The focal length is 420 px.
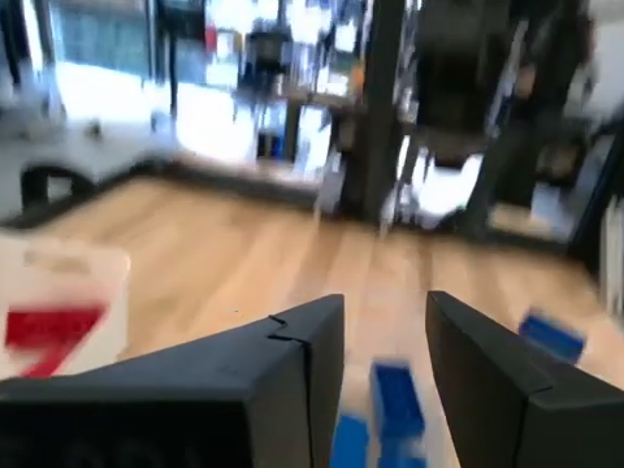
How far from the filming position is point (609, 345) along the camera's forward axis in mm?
461

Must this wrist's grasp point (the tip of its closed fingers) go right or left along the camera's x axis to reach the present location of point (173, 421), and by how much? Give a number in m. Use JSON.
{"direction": "left", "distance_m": 0.031}

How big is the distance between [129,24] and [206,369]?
4714mm

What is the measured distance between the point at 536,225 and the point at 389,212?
0.880 feet

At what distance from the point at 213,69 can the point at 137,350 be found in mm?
3991

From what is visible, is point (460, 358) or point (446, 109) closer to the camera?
point (460, 358)

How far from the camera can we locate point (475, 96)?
27.6 cm

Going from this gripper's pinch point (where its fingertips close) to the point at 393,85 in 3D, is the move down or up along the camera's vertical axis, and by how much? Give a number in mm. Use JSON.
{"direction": "up", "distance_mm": 229}

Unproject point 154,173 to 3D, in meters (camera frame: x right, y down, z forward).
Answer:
(-0.264, -0.102, 0.733)

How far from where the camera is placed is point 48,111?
12.388 ft

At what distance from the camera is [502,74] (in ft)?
0.861

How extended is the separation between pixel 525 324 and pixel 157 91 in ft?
14.354

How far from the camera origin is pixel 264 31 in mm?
3684

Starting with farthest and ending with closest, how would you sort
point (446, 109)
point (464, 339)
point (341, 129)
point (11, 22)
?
point (11, 22) → point (341, 129) → point (446, 109) → point (464, 339)

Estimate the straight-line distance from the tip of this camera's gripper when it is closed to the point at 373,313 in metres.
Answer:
0.368

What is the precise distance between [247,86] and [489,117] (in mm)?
3895

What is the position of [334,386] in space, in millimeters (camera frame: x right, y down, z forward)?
(5, 31, 84)

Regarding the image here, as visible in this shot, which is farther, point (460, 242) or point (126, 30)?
point (126, 30)

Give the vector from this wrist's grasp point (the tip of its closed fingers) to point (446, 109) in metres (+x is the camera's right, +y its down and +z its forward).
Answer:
(0.075, -0.107, 0.179)

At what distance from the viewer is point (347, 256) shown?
1.894 ft

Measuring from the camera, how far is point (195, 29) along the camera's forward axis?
387.1 cm

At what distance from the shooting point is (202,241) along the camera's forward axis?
1.870 feet

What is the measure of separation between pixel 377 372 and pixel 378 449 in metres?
0.060

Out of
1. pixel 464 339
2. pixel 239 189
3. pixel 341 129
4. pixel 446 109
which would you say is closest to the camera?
pixel 464 339

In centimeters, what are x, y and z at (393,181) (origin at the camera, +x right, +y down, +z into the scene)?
(12.6, -8.1, 64.3)

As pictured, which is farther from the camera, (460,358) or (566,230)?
(566,230)

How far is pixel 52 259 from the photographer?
14.50 inches
